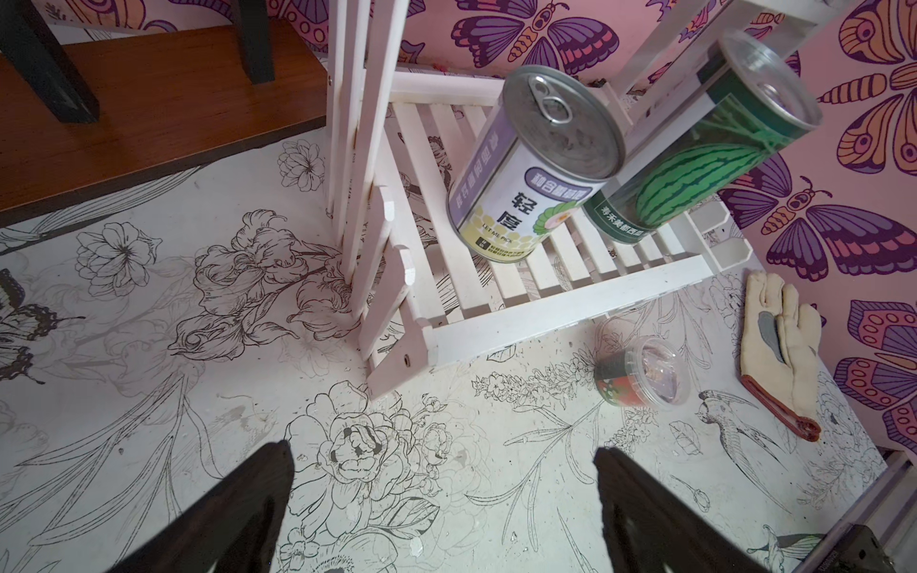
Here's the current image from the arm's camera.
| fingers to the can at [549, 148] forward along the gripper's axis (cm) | 10.4 |
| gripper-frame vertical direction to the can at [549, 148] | up |
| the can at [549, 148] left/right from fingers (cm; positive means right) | 5.1 |
